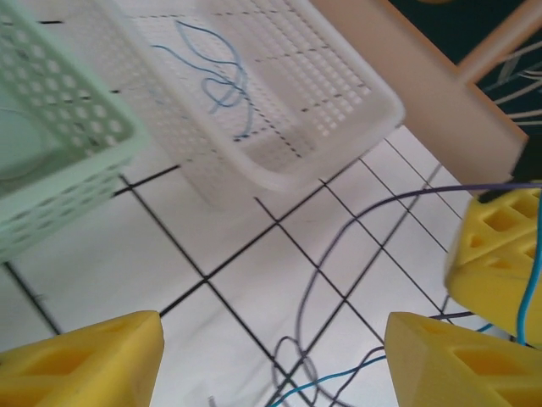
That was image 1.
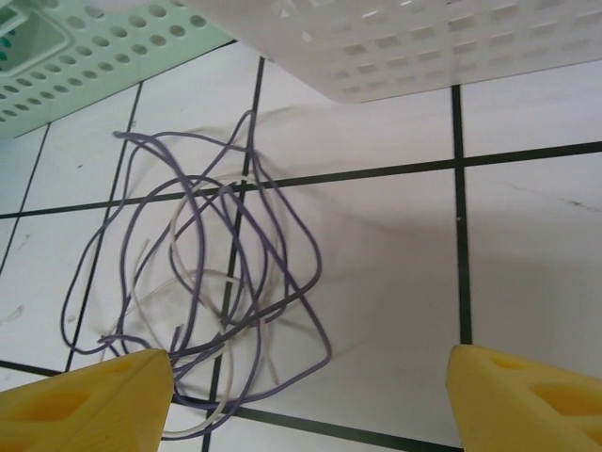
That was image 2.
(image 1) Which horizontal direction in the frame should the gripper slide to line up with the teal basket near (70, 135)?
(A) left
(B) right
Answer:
A
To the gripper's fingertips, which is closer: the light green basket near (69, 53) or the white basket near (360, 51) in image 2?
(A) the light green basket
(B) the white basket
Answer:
B
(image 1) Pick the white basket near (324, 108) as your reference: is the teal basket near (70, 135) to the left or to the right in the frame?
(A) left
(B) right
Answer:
A
